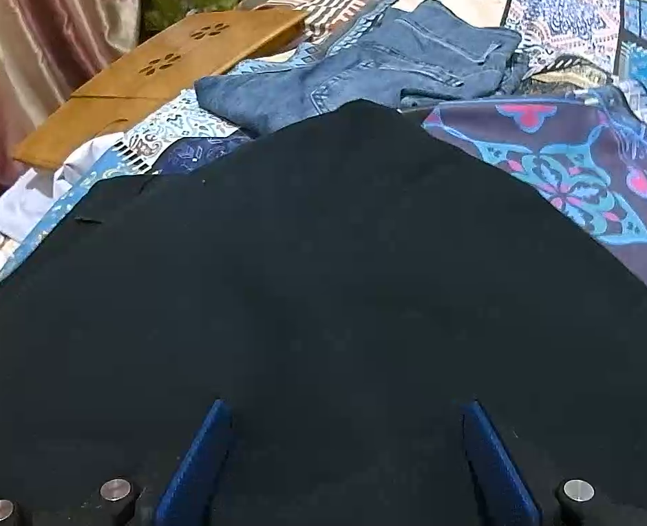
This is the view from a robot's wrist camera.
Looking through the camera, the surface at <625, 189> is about 21 cm away.
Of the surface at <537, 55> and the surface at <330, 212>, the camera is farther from the surface at <537, 55>.
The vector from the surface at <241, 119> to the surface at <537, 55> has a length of 35 cm.
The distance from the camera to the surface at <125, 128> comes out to 52 cm.
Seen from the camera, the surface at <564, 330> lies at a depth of 12 cm.
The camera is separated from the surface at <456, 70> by 40 cm.
